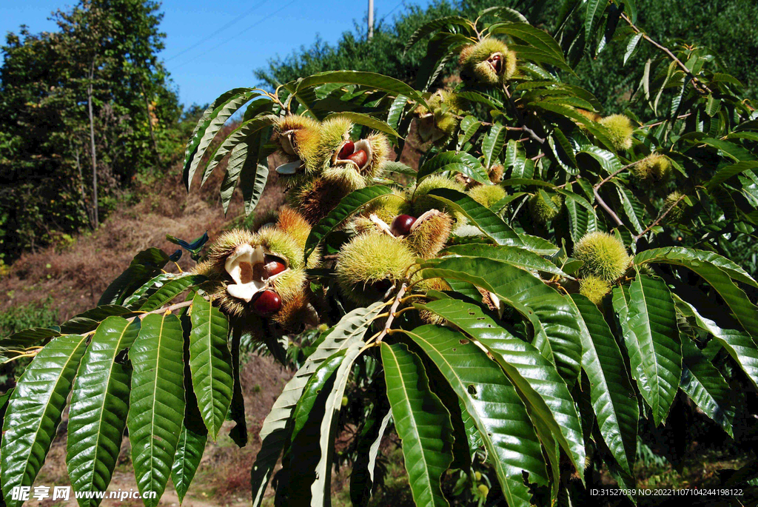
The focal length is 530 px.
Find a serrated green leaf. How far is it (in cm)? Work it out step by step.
Pixel: (294, 392)
Endpoints: (253, 506), (379, 302)
Apparent size = sqrt((379 - 253)**2 + (506 - 302)**2) = 240 px
Physical size ~ 19.1 cm
Depth = focal length * physical size / apparent size = 530 * 19.1 / 240 = 42.2 cm
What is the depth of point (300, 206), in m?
0.54
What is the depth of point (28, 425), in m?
0.40
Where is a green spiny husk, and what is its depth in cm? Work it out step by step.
Pixel: (602, 255)
Endpoints: (577, 241), (625, 271)
Apparent size = sqrt((625 - 577)**2 + (271 - 241)**2) = 57 px
Physical size ~ 6.1 cm
Depth = focal length * physical size / apparent size = 530 * 6.1 / 57 = 56.7 cm
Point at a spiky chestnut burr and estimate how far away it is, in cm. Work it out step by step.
Pixel: (255, 275)
Endpoints: (198, 264), (304, 287)
Apparent size = sqrt((304 - 198)**2 + (287 - 264)**2) = 108 px
Physical size ~ 10.2 cm
Depth = focal length * physical size / apparent size = 530 * 10.2 / 108 = 50.1 cm
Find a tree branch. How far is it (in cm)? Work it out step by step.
Pixel: (671, 56)
Endpoints: (622, 13), (709, 92)
Apparent size = sqrt((709 - 622)**2 + (92 - 13)**2) = 118 px
Physical size ~ 18.9 cm
Depth = focal length * physical size / apparent size = 530 * 18.9 / 118 = 84.9 cm
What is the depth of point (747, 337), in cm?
46.9
